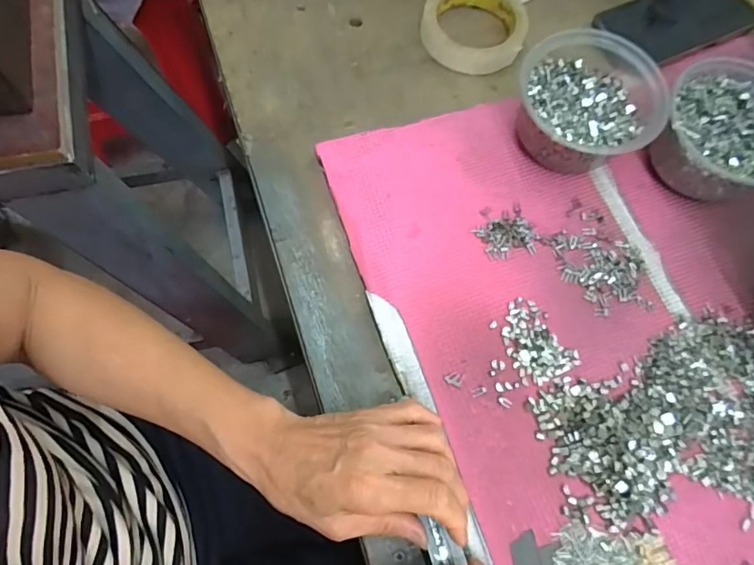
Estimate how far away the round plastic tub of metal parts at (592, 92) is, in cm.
41.1
